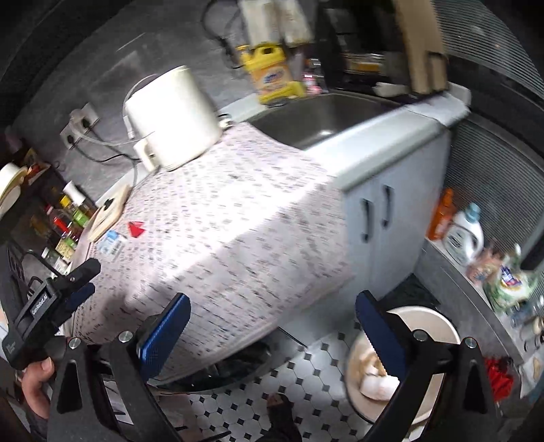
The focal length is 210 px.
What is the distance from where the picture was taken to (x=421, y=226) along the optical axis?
1.933 feet

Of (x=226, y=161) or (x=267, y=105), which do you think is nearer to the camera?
(x=226, y=161)

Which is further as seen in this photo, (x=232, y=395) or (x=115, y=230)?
(x=232, y=395)

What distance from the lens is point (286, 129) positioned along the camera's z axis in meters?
0.623

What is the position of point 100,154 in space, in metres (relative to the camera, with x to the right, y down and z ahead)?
(-0.642, -0.295, 0.541)

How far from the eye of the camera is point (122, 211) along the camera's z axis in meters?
0.526

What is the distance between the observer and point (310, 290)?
44.1 cm

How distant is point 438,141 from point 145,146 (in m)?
0.812

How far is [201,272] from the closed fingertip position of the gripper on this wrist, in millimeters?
190

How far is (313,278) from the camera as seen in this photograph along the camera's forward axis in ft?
1.359

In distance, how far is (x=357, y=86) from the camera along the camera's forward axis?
46.5cm

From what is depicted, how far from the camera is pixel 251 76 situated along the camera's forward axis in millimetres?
571

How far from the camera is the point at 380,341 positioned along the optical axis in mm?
73

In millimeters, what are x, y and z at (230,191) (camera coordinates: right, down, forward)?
(-70, -71, 348)

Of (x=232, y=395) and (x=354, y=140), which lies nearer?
(x=354, y=140)

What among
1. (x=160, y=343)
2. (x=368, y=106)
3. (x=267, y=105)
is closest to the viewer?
(x=160, y=343)

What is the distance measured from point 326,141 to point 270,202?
16.8 cm

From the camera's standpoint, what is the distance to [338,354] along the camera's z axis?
2.892 feet

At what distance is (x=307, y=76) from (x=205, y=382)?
112.9 centimetres

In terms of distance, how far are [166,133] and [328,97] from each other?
501mm

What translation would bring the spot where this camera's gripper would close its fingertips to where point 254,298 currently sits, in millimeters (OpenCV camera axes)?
(-33, 83, 243)

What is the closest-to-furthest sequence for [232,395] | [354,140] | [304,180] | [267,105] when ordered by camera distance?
[304,180] < [354,140] < [267,105] < [232,395]

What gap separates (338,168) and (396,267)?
24.26 inches

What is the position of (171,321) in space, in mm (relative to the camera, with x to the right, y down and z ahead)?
(-47, 42, 84)

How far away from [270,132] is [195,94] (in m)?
0.273

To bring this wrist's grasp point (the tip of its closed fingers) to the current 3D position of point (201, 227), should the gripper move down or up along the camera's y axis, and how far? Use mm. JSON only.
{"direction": "up", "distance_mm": 45}

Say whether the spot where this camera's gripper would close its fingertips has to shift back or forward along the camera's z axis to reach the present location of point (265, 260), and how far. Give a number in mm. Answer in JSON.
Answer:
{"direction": "forward", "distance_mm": 193}
